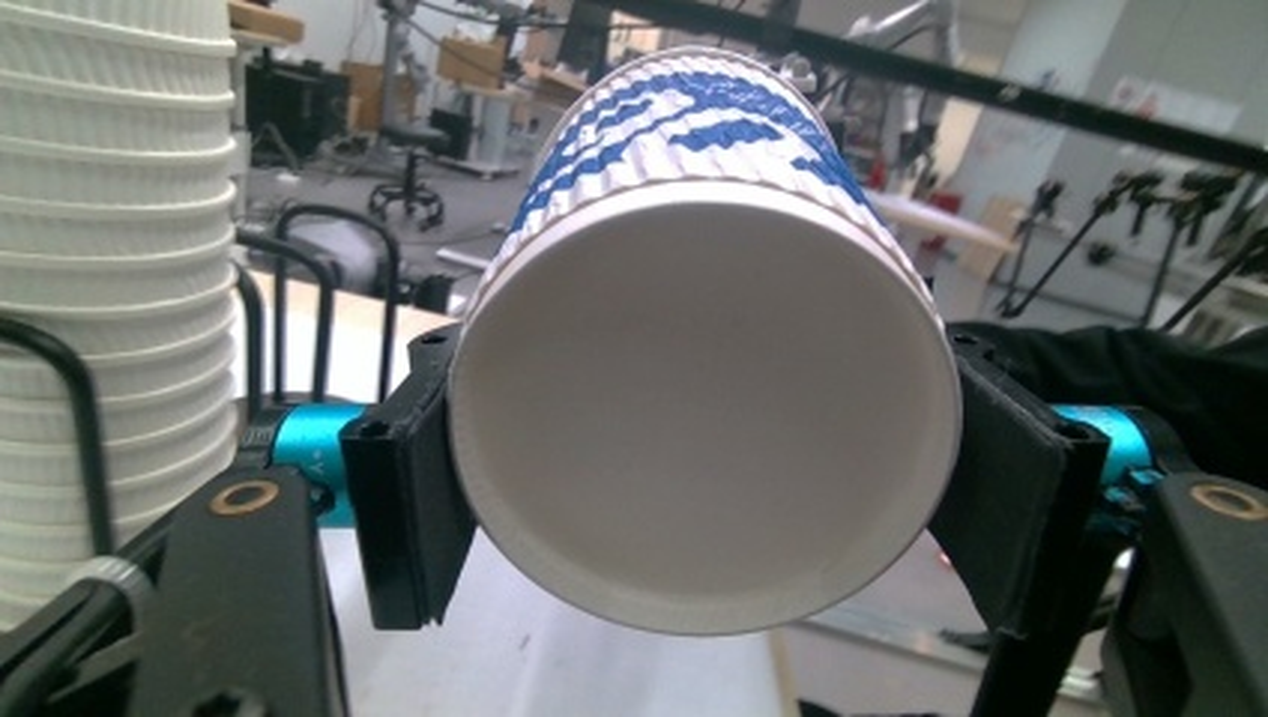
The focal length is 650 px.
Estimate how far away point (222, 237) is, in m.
0.209
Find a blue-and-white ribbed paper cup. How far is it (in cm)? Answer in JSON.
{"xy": [707, 389], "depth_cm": 7.7}
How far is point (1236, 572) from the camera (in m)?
0.058
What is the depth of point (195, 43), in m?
0.177
